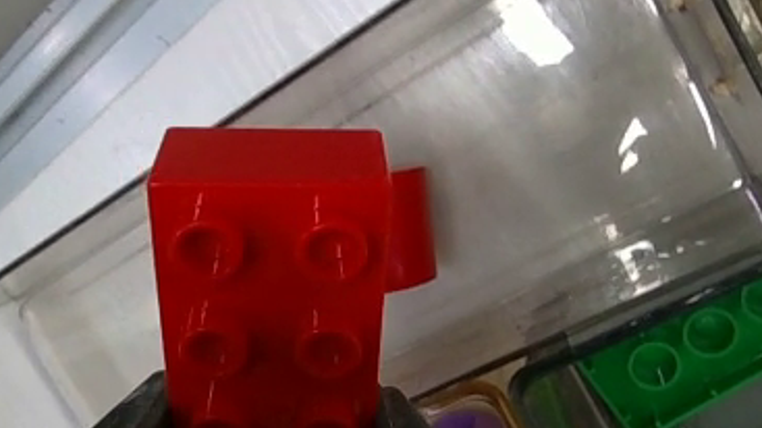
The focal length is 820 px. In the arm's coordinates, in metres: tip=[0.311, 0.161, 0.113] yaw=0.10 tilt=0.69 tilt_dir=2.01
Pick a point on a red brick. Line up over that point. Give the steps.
Red brick: pixel (268, 300)
Where the gripper would land: (276, 397)
Error right in the picture ≈ 0.007 m
Error up in the picture ≈ 0.024 m
Picture right, in the arm's axes = (cos(yaw), sin(yaw)) = (cos(0.10), sin(0.10)) = (0.995, 0.100)
Picture up, in the arm's axes = (-sin(yaw), cos(yaw)) = (-0.100, 0.995)
Move = error right × picture right + error up × picture up = 0.007 × (0.995, 0.100) + 0.024 × (-0.100, 0.995) = (0.005, 0.025) m
New position = tip + move = (0.311, 0.161) + (0.005, 0.025) = (0.316, 0.186) m
Length of the move = √(0.005² + 0.025²) = 0.025 m
Lined up before the move (within 0.02 m)? 0.025 ≥ 0.02, so no
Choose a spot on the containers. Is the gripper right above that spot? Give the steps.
Containers: pixel (642, 50)
Where the gripper would land: (276, 397)
Error right in the picture ≈ 0.067 m
Error up in the picture ≈ 0.067 m
Picture right, in the arm's axes = (cos(yaw), sin(yaw)) = (cos(0.10), sin(0.10)) = (0.995, 0.100)
Picture up, in the arm's axes = (-sin(yaw), cos(yaw)) = (-0.100, 0.995)
Move = error right × picture right + error up × picture up = 0.067 × (0.995, 0.100) + 0.067 × (-0.100, 0.995) = (0.060, 0.073) m
New position = tip + move = (0.311, 0.161) + (0.060, 0.073) = (0.371, 0.234) m
Length of the move = √(0.060² + 0.073²) = 0.094 m
Lined up (within 0.02 m)? 0.094 ≥ 0.02, so no
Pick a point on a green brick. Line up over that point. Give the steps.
Green brick: pixel (715, 345)
Where the gripper would land: (276, 397)
Error right in the picture ≈ 0.090 m
Error up in the picture ≈ -0.007 m (measured parallel to the ground, though from here the point appears above the landing spot)
Picture right, in the arm's axes = (cos(yaw), sin(yaw)) = (cos(0.10), sin(0.10)) = (0.995, 0.100)
Picture up, in the arm's axes = (-sin(yaw), cos(yaw)) = (-0.100, 0.995)
Move = error right × picture right + error up × picture up = 0.090 × (0.995, 0.100) + (-0.007) × (-0.100, 0.995) = (0.090, 0.002) m
New position = tip + move = (0.311, 0.161) + (0.090, 0.002) = (0.401, 0.163) m
Length of the move = √(0.090² + 0.002²) = 0.090 m
Lined up before the move (within 0.02 m)? 0.090 ≥ 0.02, so no
